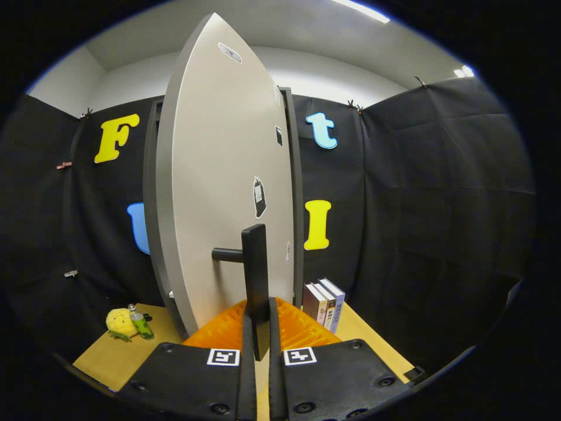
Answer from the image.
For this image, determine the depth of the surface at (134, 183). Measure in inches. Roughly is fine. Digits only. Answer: 27
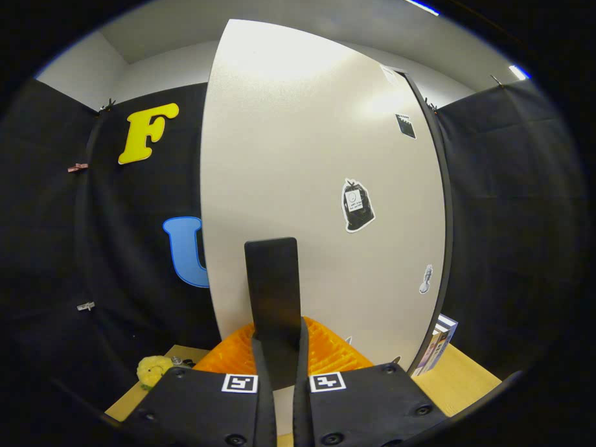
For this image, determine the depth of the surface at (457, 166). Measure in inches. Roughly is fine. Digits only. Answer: 32
